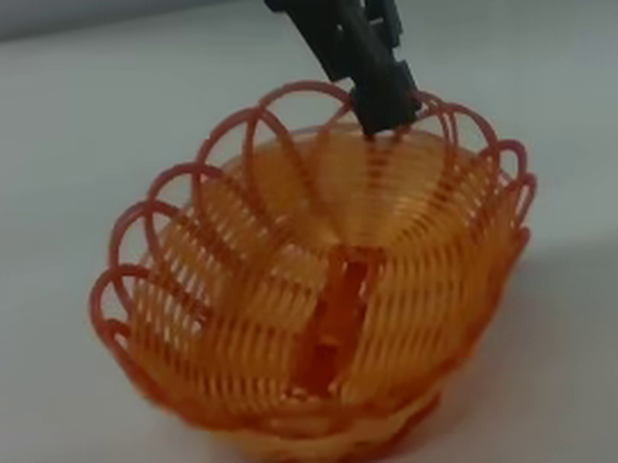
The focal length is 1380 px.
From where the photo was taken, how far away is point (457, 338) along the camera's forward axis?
16.16 inches

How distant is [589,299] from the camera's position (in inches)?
18.87

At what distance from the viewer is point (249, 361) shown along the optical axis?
0.414 meters

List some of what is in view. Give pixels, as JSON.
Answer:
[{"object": "basket", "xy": [185, 274]}]

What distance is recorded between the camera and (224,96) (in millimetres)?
732

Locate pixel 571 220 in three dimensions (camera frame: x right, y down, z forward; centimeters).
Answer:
(10.4, -0.5, 54.3)

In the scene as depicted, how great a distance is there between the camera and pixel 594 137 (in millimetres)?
627

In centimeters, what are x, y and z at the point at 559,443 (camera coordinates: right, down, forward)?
(7.3, 6.2, 39.8)

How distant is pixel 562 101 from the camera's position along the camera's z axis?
67.9 centimetres

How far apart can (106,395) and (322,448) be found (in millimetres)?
94

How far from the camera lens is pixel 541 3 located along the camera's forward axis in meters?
0.855

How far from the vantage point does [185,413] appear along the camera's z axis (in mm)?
395
